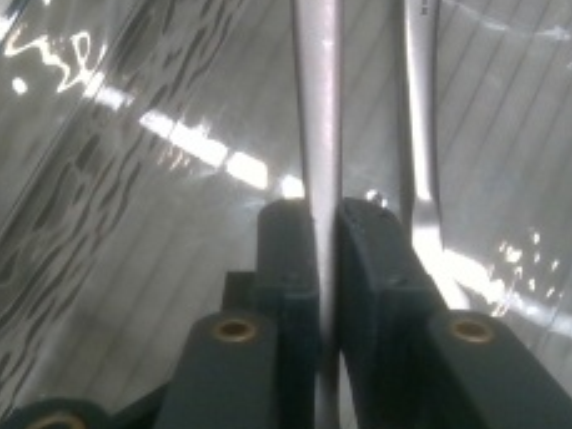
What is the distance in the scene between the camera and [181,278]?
18.6 cm

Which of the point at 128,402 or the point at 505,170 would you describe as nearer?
the point at 128,402

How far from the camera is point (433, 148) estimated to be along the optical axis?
19.6 centimetres

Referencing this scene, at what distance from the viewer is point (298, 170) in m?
0.194

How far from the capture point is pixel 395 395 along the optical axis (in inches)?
2.93

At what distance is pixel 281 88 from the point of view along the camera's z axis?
19.7 cm

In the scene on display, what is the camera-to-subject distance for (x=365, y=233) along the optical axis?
0.082m

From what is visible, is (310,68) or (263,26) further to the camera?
(263,26)

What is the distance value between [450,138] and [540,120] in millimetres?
35

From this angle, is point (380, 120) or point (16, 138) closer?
point (16, 138)

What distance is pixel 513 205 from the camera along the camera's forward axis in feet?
0.653

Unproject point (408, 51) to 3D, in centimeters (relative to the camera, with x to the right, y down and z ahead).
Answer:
(4.5, -6.0, 20.0)

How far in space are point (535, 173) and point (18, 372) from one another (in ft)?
0.618

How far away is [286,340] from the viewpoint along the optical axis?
0.073m

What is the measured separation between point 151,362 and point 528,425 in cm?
14.9

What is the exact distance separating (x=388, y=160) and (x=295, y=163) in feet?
0.111

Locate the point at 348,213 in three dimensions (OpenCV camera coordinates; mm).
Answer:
(10, 0, 87)

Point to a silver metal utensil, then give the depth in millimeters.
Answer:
[315, 66], 85 millimeters
